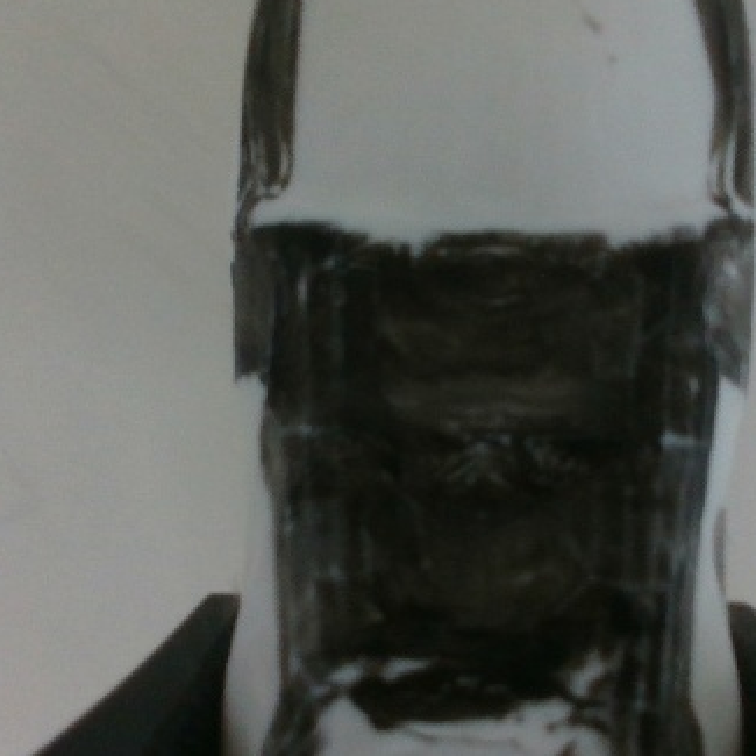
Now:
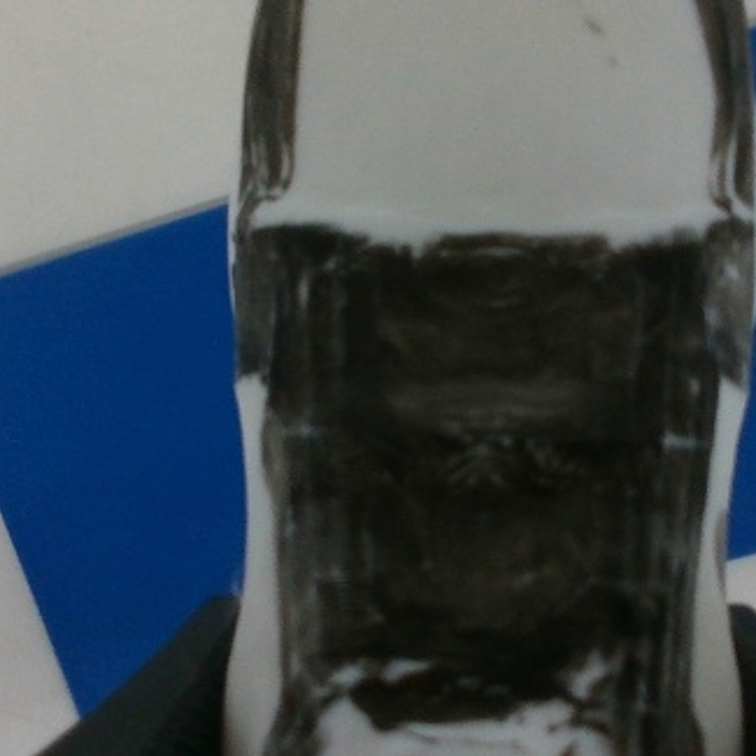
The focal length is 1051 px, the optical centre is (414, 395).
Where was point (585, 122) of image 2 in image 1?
moved
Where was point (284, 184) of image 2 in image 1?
moved
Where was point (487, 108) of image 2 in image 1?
moved
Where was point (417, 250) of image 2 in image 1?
moved
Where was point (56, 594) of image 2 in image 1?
out of view
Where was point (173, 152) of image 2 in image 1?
out of view
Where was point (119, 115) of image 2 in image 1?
out of view
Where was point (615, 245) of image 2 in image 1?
moved
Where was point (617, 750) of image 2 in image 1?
on the gripper
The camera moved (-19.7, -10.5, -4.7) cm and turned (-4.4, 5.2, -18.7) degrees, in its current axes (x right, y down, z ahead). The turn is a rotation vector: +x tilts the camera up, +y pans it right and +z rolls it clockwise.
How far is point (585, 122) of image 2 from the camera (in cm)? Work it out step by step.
Match in image 1: it moved, so can't triangulate
Estimated depth ~ 8.2 cm
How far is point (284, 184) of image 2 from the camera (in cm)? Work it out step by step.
Match in image 1: it moved, so can't triangulate
Estimated depth ~ 8.4 cm
